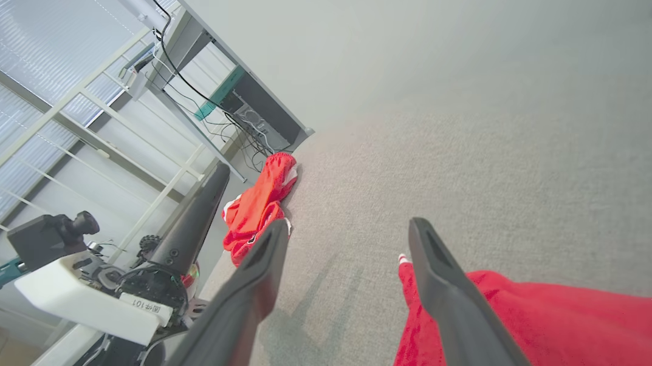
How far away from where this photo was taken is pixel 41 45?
1781 millimetres

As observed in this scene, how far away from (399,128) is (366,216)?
0.16m

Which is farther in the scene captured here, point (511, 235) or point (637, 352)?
point (511, 235)

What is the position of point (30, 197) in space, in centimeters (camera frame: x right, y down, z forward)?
(-177.0, 8.7, 183.6)

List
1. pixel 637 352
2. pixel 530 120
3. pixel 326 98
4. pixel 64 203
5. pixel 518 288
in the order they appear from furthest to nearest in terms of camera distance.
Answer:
pixel 64 203 > pixel 326 98 > pixel 530 120 > pixel 518 288 > pixel 637 352

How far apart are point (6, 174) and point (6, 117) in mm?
332

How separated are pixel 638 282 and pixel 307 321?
249 millimetres

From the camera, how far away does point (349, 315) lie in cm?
26.2

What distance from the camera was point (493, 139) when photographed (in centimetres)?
27.9

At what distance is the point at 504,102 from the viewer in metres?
0.31

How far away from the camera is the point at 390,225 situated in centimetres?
29.3

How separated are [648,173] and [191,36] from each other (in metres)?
1.16

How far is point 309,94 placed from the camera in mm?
920

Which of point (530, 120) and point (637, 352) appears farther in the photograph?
point (530, 120)

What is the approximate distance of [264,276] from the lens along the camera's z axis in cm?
8.1

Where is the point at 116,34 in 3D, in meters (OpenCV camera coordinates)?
(-1.348, -0.961, 1.949)

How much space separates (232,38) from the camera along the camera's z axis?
0.89m

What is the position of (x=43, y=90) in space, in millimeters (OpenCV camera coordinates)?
(-1696, -555, 1819)

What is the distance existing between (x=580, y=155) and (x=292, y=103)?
90.3cm

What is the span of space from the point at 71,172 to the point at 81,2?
1050mm

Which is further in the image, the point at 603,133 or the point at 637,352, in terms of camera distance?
the point at 603,133

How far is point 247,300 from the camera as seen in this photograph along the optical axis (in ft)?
0.24

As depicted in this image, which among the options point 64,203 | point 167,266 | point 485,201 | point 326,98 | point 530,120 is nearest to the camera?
point 167,266
